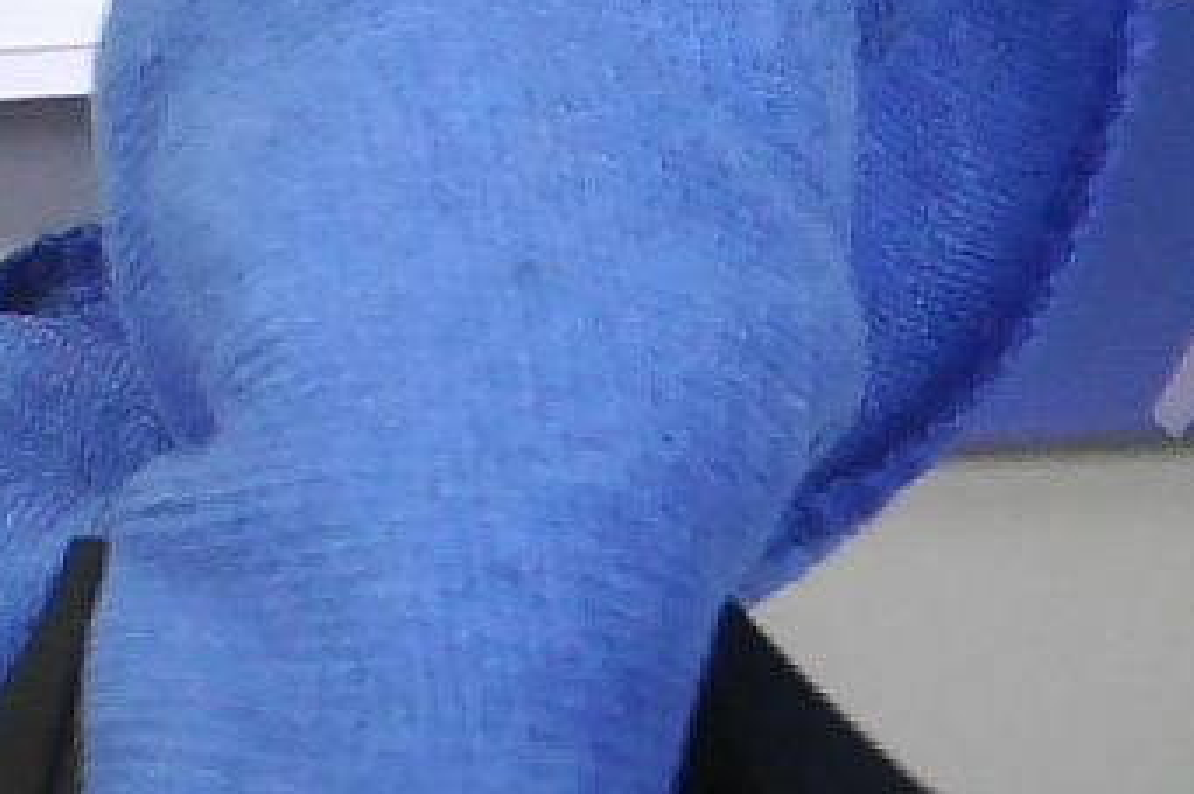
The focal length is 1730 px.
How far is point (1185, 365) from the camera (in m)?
1.047
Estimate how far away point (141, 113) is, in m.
0.119
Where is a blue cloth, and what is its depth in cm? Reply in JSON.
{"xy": [625, 33], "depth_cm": 10.9}
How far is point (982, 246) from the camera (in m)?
0.149
